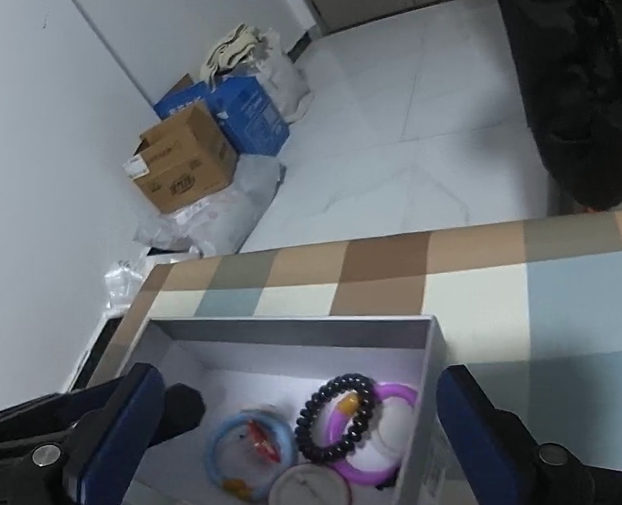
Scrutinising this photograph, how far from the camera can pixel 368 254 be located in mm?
286

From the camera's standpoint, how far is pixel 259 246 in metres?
1.10

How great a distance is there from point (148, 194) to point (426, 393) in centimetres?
117.4

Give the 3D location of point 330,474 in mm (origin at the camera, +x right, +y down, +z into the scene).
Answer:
(10, 109, 181)

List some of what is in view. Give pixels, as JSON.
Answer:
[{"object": "black bracelet", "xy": [338, 420]}]

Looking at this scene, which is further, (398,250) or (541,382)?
(398,250)

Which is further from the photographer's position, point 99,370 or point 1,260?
point 1,260

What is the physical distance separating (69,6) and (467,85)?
1320mm

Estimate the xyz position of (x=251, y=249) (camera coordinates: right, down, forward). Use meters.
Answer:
(-0.163, -0.008, 1.112)

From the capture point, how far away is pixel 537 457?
6.9 centimetres

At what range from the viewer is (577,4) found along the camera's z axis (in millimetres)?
222

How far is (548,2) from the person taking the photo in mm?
241

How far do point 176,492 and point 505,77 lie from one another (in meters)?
1.37

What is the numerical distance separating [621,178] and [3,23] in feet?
4.51

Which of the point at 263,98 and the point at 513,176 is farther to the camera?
the point at 263,98

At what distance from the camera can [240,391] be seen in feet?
0.82

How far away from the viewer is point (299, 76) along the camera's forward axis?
62.20 inches

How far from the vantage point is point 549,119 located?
13.58 inches
